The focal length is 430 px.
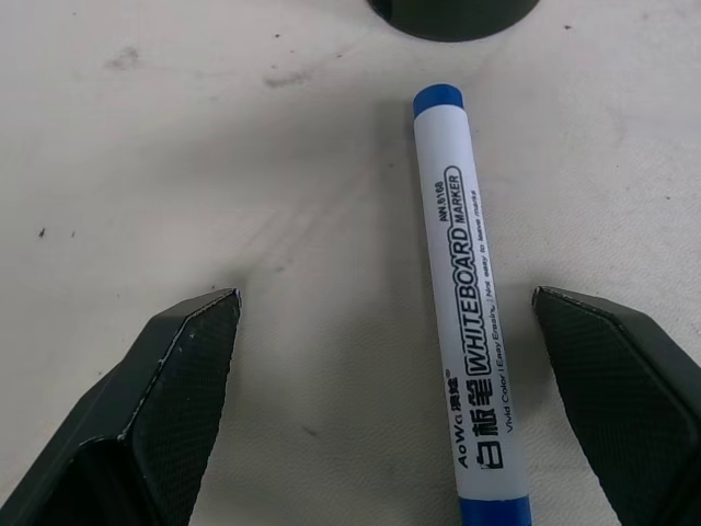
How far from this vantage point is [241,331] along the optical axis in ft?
0.36

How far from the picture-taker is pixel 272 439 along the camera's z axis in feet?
0.32

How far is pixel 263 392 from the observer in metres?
0.10

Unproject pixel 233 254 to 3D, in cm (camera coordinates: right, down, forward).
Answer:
(-3.2, -0.3, 11.7)

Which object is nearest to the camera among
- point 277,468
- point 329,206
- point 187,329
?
point 187,329

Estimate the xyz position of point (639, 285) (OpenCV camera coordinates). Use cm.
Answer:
(7.1, 0.5, 10.5)

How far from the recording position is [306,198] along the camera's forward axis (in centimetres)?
12.1

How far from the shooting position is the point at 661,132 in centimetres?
12.0

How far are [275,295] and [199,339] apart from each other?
0.114 feet

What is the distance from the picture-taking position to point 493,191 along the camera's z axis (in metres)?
0.12

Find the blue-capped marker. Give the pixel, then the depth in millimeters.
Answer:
(472, 318), 94 millimeters

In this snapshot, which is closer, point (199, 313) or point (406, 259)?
point (199, 313)

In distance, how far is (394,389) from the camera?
3.95 inches

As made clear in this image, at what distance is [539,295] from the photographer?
9.4cm

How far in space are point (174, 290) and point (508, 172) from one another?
0.10 metres

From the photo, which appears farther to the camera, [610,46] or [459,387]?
[610,46]

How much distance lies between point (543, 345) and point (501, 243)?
0.090 feet

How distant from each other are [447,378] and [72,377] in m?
0.09
